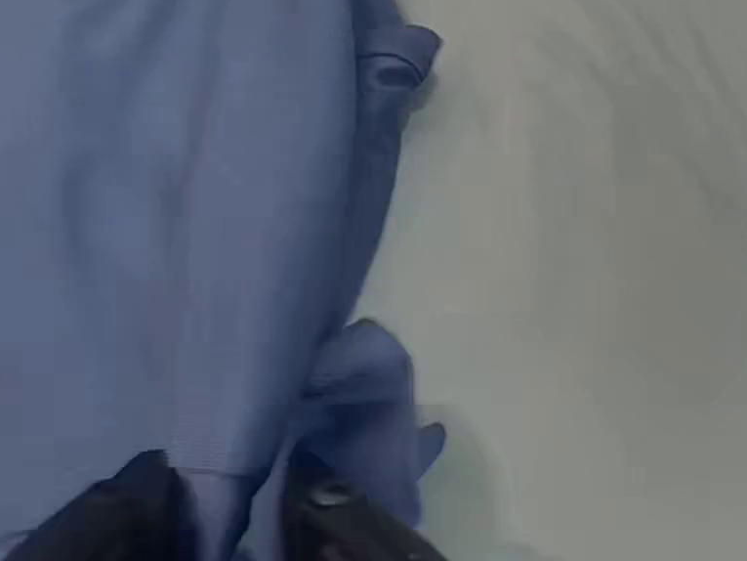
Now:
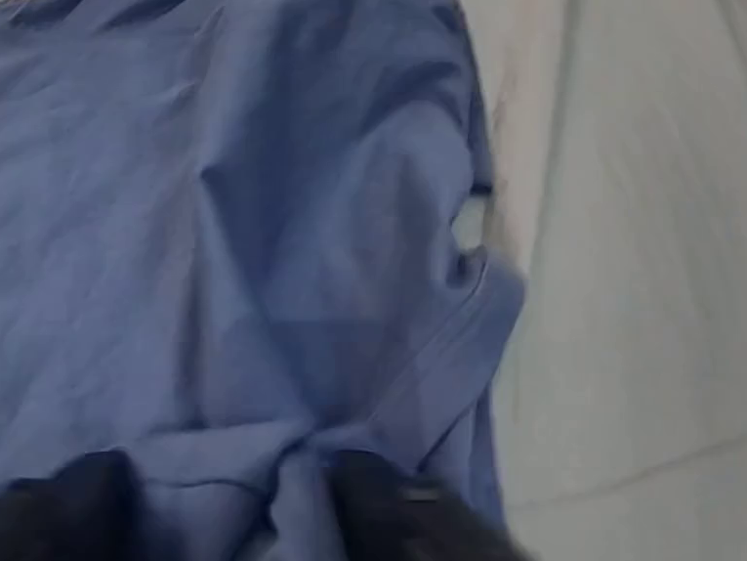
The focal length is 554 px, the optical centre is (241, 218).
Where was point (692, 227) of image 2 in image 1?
out of view
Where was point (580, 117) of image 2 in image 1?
out of view
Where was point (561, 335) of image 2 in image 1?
out of view
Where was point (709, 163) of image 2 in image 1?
out of view
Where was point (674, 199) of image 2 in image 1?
out of view
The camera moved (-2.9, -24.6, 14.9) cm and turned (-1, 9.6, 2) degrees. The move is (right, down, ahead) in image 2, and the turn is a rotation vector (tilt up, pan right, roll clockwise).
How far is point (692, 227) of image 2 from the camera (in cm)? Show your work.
Match in image 1: out of view, so can't triangulate
Depth ≈ 16.6 cm
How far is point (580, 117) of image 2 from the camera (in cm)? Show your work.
Match in image 1: out of view, so can't triangulate
Depth ≈ 19.7 cm
